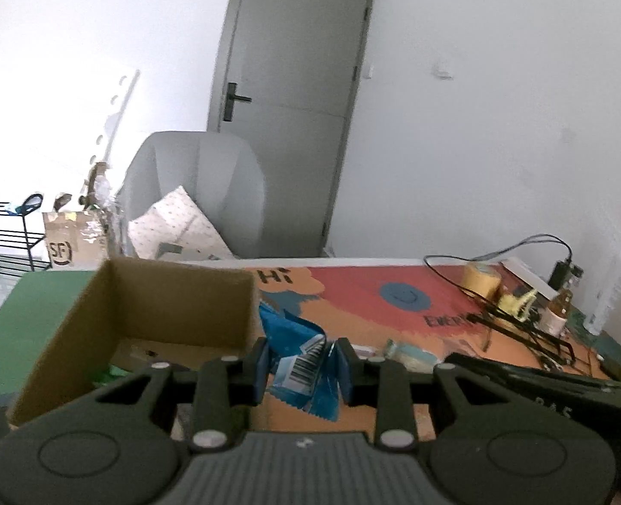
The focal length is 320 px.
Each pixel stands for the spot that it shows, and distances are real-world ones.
distance between pixel [507, 277] and pixel [316, 281] - 53.8cm
range to pixel [409, 145] - 141.0cm
depth diff pixel [131, 100] - pixel [170, 313] - 114.3cm
measured depth of pixel [51, 408] - 15.3cm
pixel [316, 281] depth (from camera) - 52.2cm
